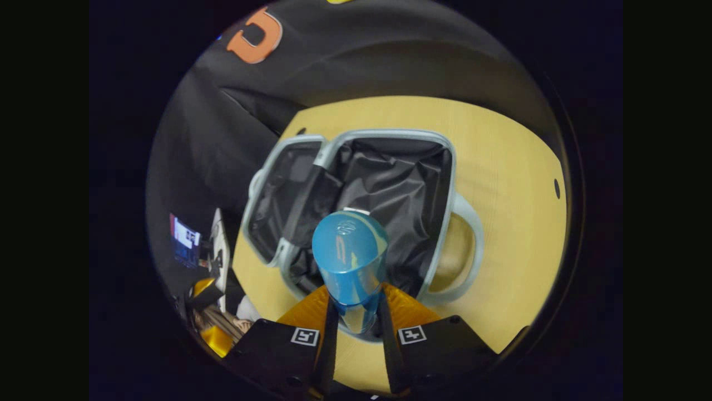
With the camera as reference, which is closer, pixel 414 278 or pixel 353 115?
pixel 414 278

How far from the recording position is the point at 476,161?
0.25 m

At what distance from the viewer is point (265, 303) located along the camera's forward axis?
1.263 ft

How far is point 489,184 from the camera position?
0.23 meters

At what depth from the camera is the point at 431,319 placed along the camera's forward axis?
0.247 ft

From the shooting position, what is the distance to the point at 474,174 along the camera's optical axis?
0.818 ft

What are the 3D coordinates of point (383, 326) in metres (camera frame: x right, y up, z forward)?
(0.015, -0.083, 0.077)

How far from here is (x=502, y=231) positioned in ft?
0.66

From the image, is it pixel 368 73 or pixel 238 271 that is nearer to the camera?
pixel 368 73

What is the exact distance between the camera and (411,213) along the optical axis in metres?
0.25

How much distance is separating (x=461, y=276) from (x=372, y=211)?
0.19 m

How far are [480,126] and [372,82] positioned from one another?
32.7cm

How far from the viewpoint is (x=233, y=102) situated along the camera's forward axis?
1.796 feet

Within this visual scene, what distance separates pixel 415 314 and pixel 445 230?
0.13m

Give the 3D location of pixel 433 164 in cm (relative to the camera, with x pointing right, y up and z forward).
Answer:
(12.2, 7.1, 25.5)

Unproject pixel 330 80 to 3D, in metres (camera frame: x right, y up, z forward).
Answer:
(-0.089, 0.453, 0.429)

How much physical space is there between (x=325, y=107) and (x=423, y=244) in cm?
62.7

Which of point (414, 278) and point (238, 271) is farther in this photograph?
point (238, 271)

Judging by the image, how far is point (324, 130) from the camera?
0.49 metres

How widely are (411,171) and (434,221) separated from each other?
0.10 metres

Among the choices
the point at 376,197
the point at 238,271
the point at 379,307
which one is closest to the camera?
the point at 379,307

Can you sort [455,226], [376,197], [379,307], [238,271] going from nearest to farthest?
[379,307] → [455,226] → [376,197] → [238,271]

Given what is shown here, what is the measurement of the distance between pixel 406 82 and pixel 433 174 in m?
0.32
